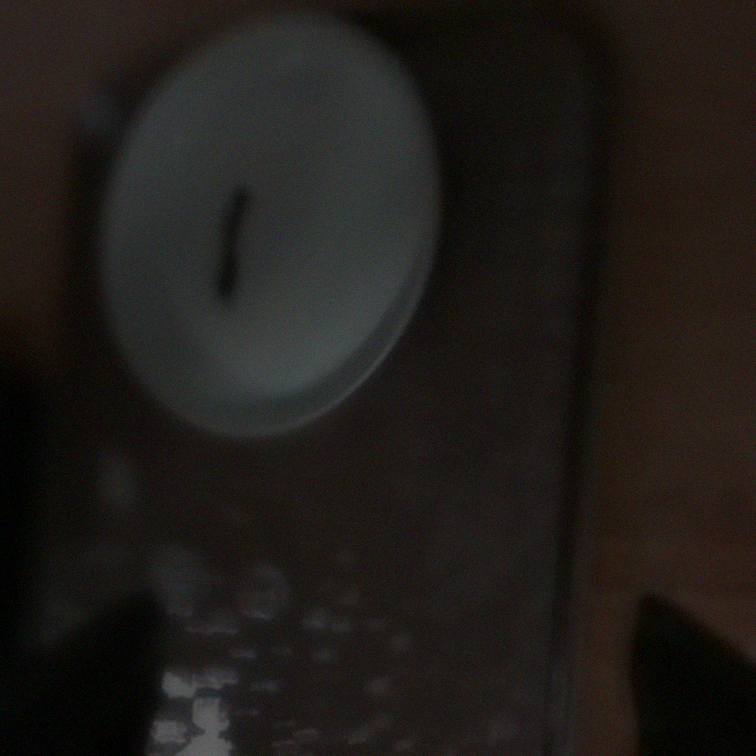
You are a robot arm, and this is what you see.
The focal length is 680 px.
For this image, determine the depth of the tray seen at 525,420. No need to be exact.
~0.27m

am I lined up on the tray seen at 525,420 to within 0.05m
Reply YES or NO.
NO

